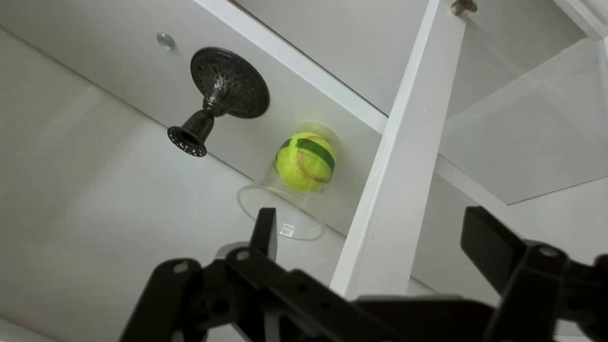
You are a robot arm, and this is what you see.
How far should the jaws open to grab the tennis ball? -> Roughly 6.1 cm.
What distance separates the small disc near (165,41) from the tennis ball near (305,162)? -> Roughly 18.9 cm.
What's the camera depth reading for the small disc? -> Roughly 35.4 cm.
